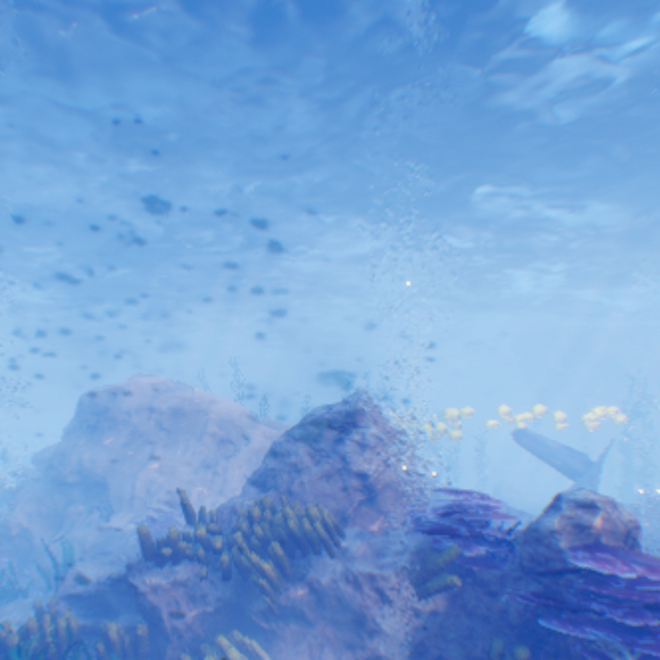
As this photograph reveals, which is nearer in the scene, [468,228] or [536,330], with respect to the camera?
[468,228]

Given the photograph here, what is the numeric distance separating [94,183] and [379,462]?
17.4 metres

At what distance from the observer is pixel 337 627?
24.3 feet

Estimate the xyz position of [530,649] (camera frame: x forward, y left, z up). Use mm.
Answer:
(7121, -2212, -3611)

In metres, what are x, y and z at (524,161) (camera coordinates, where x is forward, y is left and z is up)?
(22.07, -5.76, 4.99)

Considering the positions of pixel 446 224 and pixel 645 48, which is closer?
pixel 645 48

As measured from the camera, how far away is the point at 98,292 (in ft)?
132

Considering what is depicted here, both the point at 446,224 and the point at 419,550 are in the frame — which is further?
the point at 446,224

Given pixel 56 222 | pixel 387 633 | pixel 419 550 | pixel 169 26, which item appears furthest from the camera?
pixel 56 222

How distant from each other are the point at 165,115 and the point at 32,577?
13.4 m

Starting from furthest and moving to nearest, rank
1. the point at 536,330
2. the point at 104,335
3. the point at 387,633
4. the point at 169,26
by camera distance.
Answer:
the point at 104,335
the point at 536,330
the point at 169,26
the point at 387,633

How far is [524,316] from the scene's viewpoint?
48.2 m

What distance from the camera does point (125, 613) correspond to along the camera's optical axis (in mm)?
8931

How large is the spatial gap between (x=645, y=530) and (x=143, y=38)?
15.9 meters

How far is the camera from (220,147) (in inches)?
797

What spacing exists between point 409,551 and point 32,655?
5.46m

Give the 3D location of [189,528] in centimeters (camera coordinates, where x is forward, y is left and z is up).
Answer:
(893, 211, -296)

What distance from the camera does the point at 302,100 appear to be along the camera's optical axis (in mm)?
17737

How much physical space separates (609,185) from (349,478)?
18.4 metres

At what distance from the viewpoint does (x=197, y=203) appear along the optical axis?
2484cm

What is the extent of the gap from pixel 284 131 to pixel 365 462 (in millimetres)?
12531

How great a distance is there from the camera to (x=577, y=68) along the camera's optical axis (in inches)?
669

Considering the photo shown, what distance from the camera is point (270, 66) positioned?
53.0ft
